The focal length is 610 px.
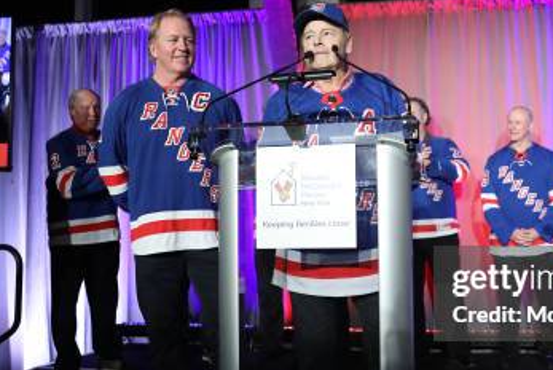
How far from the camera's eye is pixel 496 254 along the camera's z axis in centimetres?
467

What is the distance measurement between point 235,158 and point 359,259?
568mm

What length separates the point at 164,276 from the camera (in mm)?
2687

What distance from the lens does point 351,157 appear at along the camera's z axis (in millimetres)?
1710

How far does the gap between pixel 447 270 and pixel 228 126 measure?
141 inches

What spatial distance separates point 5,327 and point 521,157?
5.37 metres

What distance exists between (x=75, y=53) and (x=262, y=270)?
3498 mm

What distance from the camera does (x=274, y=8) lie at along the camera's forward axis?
5.44m

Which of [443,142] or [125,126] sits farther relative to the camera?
[443,142]

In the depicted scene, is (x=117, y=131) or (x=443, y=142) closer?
(x=117, y=131)

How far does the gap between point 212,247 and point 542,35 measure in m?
4.47

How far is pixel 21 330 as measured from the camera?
263 inches

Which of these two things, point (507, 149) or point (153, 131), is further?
point (507, 149)

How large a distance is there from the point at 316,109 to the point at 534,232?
9.60 feet

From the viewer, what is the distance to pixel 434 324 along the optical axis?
5.44m

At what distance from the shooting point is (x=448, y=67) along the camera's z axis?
5.88 m

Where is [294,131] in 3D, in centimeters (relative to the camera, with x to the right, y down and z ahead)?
(5, -16, 180)

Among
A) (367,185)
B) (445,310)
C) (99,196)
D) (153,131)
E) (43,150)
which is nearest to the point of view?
(367,185)

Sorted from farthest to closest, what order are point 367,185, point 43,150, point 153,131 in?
point 43,150
point 153,131
point 367,185

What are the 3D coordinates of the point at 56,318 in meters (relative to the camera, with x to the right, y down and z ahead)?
(-1.48, 0.91, 4.35)

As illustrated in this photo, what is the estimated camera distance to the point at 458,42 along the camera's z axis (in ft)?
19.2

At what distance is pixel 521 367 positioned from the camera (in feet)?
13.9

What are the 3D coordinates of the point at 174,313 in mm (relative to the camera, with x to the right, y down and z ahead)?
(-434, 553, 2694)
